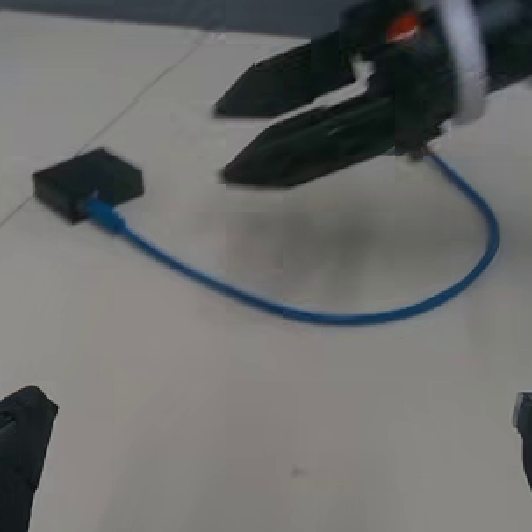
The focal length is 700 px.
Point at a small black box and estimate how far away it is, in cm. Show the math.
Location: (99, 176)
Endpoints: (42, 203), (132, 167)
Span in pixels = sqrt((132 - 42)^2 + (203 - 167)^2) = 97 px
Physical span: about 5.9 cm
Depth = focal length * physical span / span in pixels = 700 * 5.9 / 97 = 42.6 cm
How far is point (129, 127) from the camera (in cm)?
50.0
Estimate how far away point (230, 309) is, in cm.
33.8
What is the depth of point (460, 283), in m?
0.351
